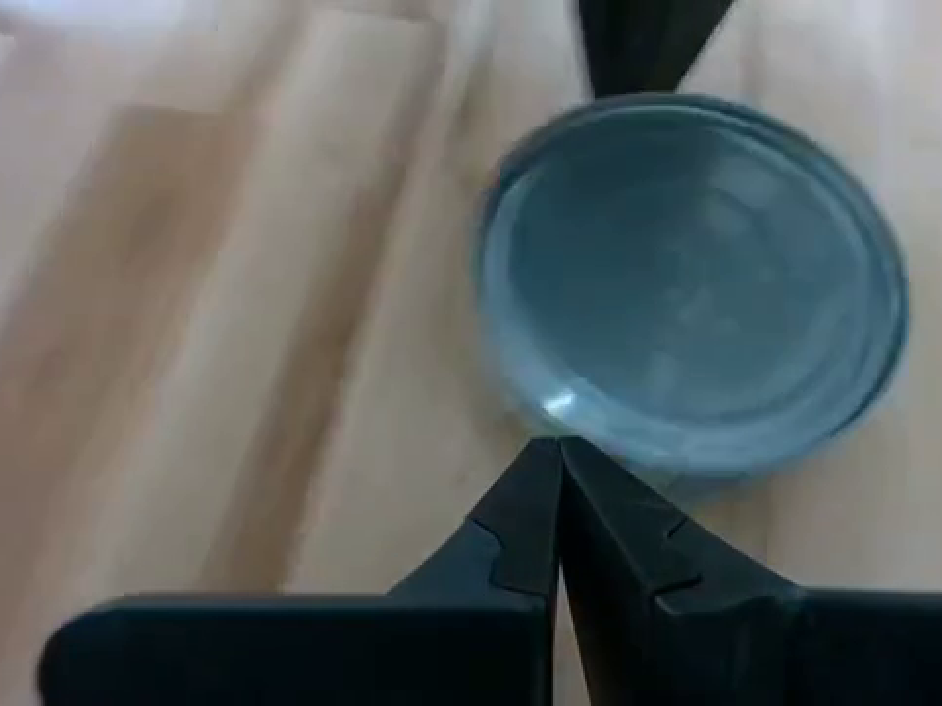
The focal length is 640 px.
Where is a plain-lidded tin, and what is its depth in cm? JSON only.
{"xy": [693, 277], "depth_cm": 13.0}
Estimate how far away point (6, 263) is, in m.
0.16
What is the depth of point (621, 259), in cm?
13.0
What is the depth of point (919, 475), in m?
0.14
